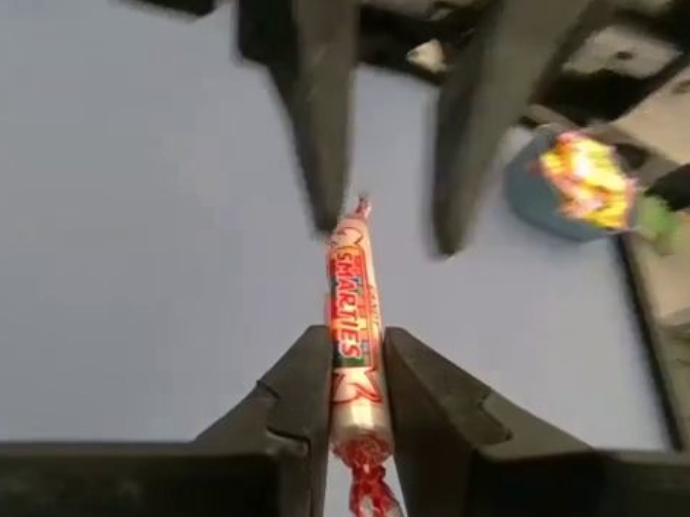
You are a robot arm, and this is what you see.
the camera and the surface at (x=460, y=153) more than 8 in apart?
No
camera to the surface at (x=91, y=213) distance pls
31 cm
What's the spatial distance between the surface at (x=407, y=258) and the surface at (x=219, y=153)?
19 cm
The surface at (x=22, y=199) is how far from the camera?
29 cm
